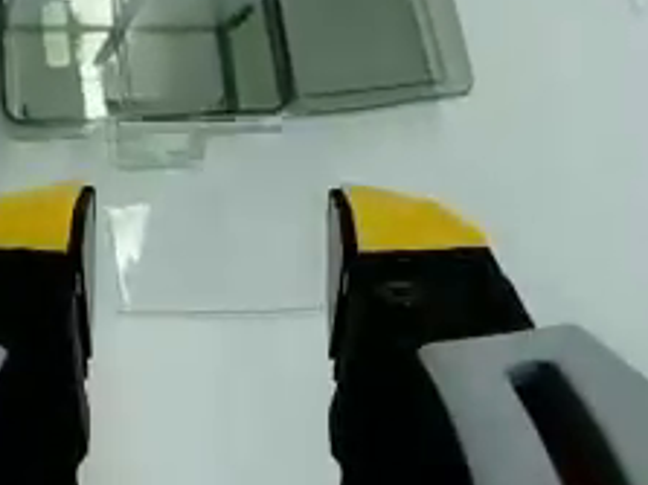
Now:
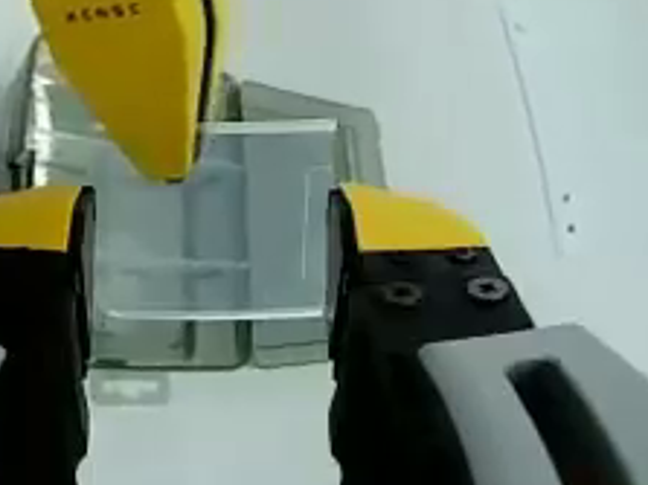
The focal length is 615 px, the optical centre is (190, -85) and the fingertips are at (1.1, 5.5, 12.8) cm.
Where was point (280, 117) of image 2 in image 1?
out of view
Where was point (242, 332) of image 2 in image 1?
[283, 73]
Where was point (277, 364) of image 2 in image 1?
[324, 110]
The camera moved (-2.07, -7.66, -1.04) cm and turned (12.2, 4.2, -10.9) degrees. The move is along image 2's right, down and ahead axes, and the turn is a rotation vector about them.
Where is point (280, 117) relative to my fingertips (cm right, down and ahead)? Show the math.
Match in image 1: out of view, so can't triangulate
Depth by eye ≈ 35.1 cm
Right of the camera ≈ 5.4 cm
Down from the camera ≈ 12.1 cm
From the fingertips = (right, down, depth) - fingertips = (5.4, 12.1, 35.1) - (1.1, 5.5, 12.8) = (4.3, 6.6, 22.3) cm
Would the fingertips close on that exact spot? no
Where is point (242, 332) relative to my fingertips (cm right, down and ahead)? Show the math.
Match in image 1: (283, 73)
Lens distortion: too large to triangulate
Depth by eye ≈ 24.4 cm
Right of the camera ≈ 2.5 cm
Down from the camera ≈ 20.0 cm
From the fingertips = (right, down, depth) - fingertips = (2.5, 20.0, 24.4) - (1.1, 5.5, 12.8) = (1.4, 14.5, 11.6) cm
Would the fingertips close on that exact spot? no
